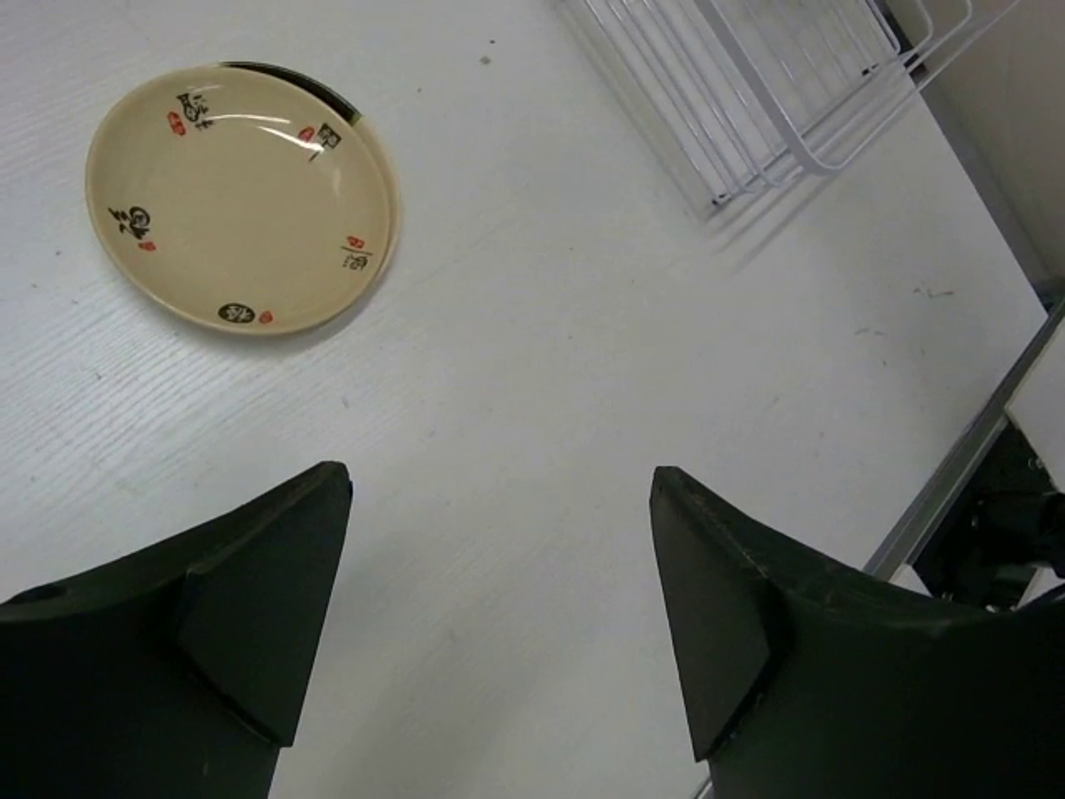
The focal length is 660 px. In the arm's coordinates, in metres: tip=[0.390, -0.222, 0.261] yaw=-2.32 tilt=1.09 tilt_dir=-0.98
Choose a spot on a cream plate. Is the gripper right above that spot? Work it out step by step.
Cream plate: at (242, 192)
Where the gripper would land: (342, 498)
Gap right in the picture ≈ -0.065 m
Gap up in the picture ≈ 0.171 m
Picture right, in the arm's axes = (cos(yaw), sin(yaw)) = (cos(-2.32), sin(-2.32)) = (-0.681, -0.732)
Picture up, in the arm's axes = (-sin(yaw), cos(yaw)) = (0.732, -0.681)
Move = gap right × picture right + gap up × picture up = -0.065 × (-0.681, -0.732) + 0.171 × (0.732, -0.681) = (0.169, -0.069) m
New position = tip + move = (0.390, -0.222) + (0.169, -0.069) = (0.559, -0.291) m
Distance to move = √(0.169² + (-0.069)²) = 0.183 m
Lined up (within 0.02 m)? 0.183 ≥ 0.02, so no
